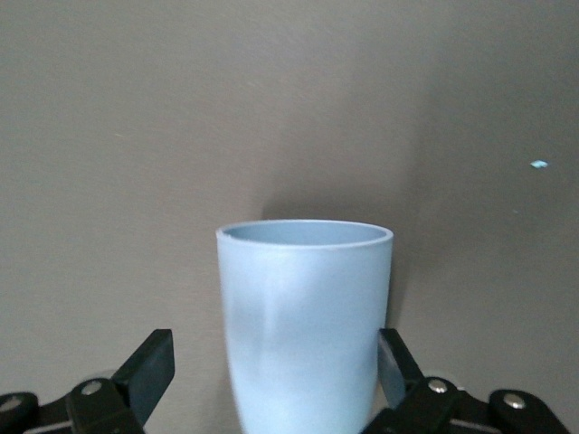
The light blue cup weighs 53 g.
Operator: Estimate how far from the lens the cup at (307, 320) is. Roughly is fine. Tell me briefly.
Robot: It's about 0.14m away.
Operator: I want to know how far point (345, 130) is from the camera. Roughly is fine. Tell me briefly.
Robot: It's about 0.19m away.
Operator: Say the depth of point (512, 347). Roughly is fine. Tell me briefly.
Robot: About 0.19m.
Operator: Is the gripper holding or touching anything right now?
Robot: Not clearly; right finger is close to the cup, left is clear
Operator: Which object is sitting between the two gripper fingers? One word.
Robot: Cup
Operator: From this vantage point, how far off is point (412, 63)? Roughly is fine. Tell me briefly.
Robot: 0.19m, roughly.
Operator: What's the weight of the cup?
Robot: 53 g
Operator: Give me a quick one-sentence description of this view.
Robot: A light blue cup stands between two black gripper fingers against a plain grey-beige background.
